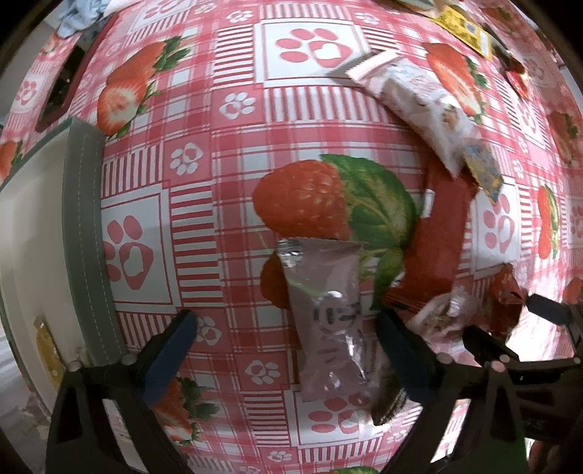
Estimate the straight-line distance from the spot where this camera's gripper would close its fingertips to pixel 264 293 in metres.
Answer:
0.025

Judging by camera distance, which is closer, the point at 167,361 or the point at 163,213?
the point at 167,361

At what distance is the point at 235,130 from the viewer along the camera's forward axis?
0.345ft

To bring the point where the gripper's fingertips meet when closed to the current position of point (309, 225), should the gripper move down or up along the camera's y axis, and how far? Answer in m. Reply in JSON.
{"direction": "up", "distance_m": 0.046}

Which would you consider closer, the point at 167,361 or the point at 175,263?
the point at 167,361

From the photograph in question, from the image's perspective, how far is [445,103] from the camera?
8.2cm

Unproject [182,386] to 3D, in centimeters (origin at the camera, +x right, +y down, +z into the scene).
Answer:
(-7.0, 9.2, 11.8)

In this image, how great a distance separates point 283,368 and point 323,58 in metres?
0.189

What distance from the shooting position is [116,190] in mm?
108

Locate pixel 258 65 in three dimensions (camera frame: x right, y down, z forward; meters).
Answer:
(-0.017, -0.111, 0.101)

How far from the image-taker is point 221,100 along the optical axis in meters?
0.103

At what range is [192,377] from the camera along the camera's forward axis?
118 mm

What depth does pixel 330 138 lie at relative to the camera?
0.346 ft

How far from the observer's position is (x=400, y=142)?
0.105 m

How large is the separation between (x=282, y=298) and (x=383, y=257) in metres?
0.057

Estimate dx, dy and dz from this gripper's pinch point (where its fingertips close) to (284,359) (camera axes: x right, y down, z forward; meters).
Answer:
(-0.001, 0.027, -0.015)

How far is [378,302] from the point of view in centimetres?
11.2

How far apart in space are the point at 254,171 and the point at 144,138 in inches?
3.04

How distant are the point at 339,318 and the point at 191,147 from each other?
117 millimetres

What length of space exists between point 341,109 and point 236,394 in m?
0.180

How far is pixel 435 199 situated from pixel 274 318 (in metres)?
0.105

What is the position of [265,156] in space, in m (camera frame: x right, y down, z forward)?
(-0.011, -0.047, 0.107)

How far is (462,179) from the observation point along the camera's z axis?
87 millimetres

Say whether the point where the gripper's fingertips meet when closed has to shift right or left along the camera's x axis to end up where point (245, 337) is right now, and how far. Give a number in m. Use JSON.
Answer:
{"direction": "left", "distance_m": 0.022}

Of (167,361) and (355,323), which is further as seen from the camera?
(355,323)
